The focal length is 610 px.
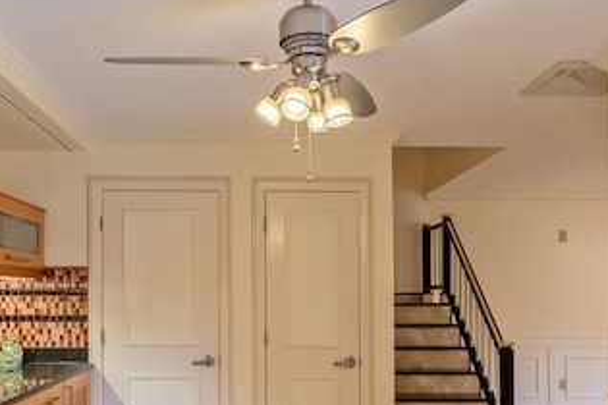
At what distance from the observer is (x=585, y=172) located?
5.12m

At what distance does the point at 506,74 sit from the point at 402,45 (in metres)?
0.63

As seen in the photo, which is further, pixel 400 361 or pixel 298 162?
pixel 400 361

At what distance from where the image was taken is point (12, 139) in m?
3.62

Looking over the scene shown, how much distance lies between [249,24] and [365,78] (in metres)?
0.79

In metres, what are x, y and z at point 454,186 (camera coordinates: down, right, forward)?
(-0.13, 1.40, 5.85)

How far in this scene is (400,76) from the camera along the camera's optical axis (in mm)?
2918

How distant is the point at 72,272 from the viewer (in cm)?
394

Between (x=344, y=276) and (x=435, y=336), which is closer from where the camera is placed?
(x=344, y=276)

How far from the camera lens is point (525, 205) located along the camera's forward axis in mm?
6508

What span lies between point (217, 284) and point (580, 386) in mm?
4261

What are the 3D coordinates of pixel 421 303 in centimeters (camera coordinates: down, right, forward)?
(100, 114, 591)

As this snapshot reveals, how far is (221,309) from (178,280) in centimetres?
34

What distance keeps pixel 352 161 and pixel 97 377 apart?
2170 millimetres

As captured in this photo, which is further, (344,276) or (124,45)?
(344,276)

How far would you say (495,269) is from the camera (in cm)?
637

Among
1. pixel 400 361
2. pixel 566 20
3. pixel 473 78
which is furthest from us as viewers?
pixel 400 361

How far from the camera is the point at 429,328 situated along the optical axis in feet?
17.7

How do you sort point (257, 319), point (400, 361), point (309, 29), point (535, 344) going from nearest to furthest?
point (309, 29) → point (257, 319) → point (400, 361) → point (535, 344)

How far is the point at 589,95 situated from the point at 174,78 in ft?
6.74

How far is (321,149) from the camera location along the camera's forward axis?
158 inches

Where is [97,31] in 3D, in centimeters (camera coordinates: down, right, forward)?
(-64, -79, 238)

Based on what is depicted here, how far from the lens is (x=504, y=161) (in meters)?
4.73
